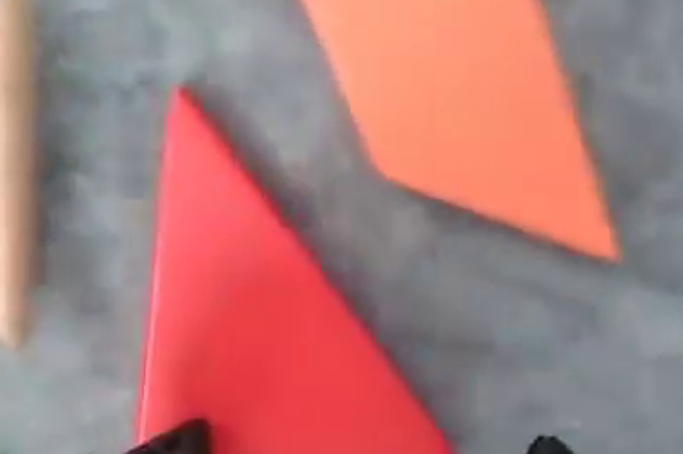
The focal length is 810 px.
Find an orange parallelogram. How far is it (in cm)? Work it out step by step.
Location: (443, 54)
Edge pixels: (352, 107), (546, 24)
Span in the image = sqrt((546 - 352)**2 + (107 - 24)**2) = 211 px
Physical span ~ 2.5 cm
Depth = focal length * physical span / span in the image = 810 * 2.5 / 211 = 9.6 cm
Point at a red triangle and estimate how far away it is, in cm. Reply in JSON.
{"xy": [265, 370], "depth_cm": 11.7}
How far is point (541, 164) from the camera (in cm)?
10.4
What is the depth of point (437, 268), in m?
0.12
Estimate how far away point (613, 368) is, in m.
0.12
